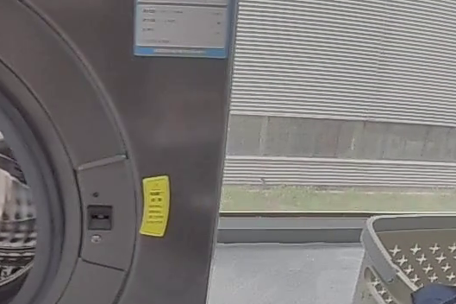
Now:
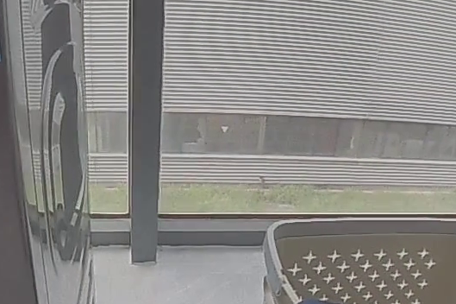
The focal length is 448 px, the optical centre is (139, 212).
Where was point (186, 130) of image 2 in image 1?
[241, 131]
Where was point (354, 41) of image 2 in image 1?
[400, 48]
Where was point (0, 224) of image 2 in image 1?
[189, 218]
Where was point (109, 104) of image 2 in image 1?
hidden
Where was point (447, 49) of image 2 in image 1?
out of view
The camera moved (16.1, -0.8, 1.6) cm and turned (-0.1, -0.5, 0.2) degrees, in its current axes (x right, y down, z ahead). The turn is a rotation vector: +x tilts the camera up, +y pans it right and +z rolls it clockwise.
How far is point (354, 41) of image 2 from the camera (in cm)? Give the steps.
In image 1: (400, 48)
Lens distortion: too large to triangulate
Depth ~ 104.6 cm
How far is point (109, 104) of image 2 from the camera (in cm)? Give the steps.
In image 1: hidden, so can't triangulate
Depth ~ 107.5 cm
